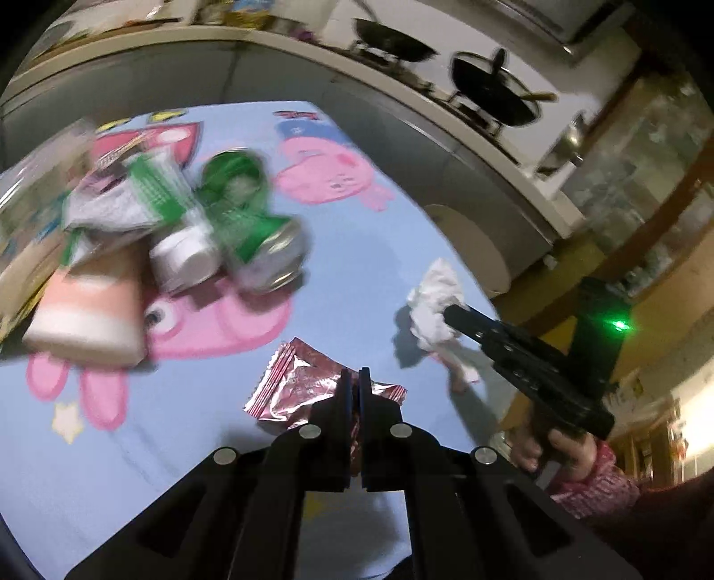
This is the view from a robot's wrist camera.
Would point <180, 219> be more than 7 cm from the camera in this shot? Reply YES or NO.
YES.
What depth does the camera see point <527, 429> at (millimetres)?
191 mm.
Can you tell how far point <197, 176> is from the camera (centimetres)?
21.6 cm.
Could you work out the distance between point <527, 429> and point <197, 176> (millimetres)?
392 mm.
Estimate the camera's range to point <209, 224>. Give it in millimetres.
141 mm.
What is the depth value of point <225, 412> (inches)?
5.7 in.
